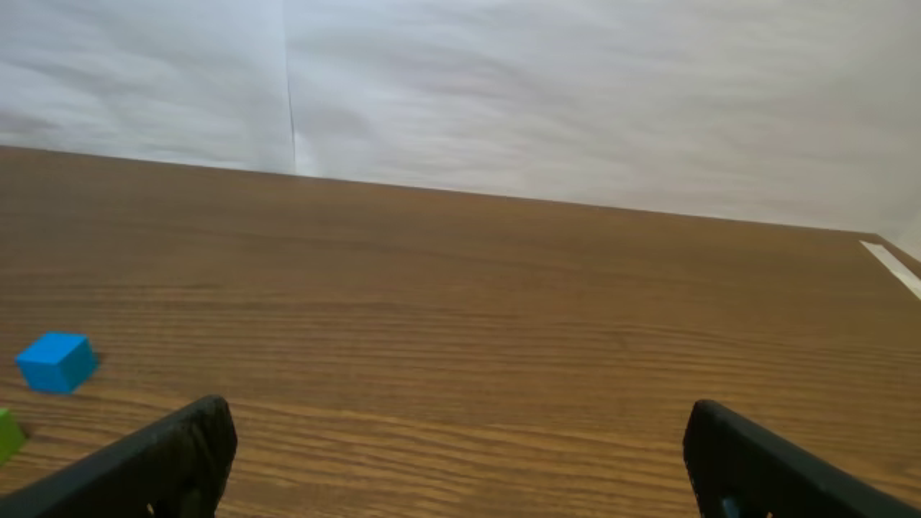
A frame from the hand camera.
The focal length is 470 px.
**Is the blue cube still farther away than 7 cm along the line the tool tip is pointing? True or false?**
true

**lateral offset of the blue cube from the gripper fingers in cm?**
From here, 25.3 cm left.

